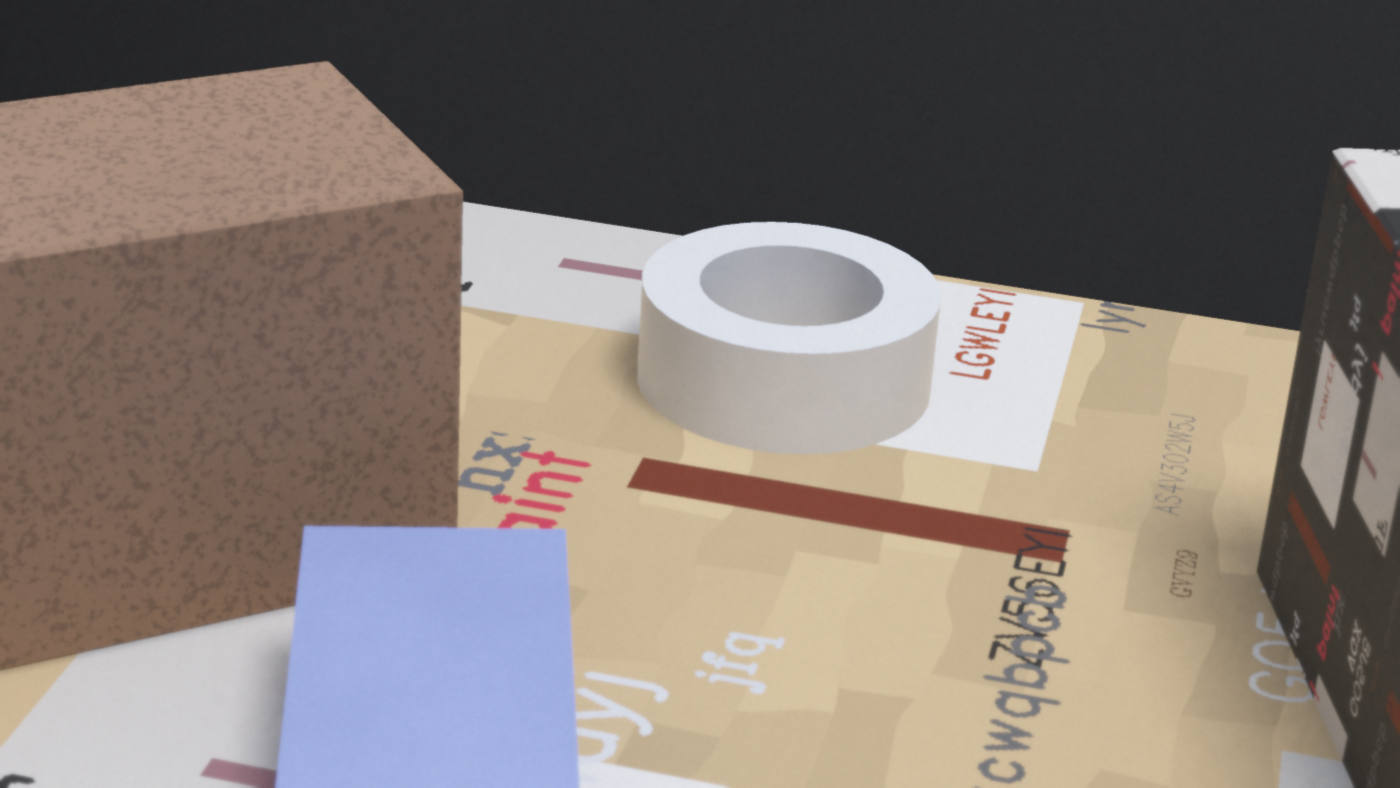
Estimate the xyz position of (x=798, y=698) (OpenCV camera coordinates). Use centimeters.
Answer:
(1.4, 4.4, 38.6)

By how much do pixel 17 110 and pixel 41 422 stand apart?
0.056 metres

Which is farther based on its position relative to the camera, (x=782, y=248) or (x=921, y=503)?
(x=782, y=248)

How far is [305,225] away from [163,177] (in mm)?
23

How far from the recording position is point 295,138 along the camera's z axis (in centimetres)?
39.2

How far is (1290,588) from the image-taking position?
40.5 centimetres

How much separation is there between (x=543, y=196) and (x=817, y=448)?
1.094ft

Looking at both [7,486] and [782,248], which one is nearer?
[7,486]

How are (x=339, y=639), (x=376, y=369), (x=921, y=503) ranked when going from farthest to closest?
(x=921, y=503)
(x=376, y=369)
(x=339, y=639)

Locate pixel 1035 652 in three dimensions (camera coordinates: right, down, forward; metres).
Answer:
(0.050, 0.039, 0.401)

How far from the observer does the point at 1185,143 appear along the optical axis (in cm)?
71.7

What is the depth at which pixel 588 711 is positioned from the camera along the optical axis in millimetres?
381

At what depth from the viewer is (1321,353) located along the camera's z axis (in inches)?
15.45

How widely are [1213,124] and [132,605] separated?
406mm

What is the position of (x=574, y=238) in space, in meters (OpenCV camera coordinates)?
(-0.024, -0.030, 0.520)

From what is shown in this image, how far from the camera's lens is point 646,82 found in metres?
0.747

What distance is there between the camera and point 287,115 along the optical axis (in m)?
0.400

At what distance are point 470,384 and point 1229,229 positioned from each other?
32.0cm

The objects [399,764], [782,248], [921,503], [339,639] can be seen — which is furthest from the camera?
[782,248]

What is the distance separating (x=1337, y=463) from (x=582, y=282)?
16.7 cm

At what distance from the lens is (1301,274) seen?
2.381ft

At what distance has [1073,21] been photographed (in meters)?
0.709
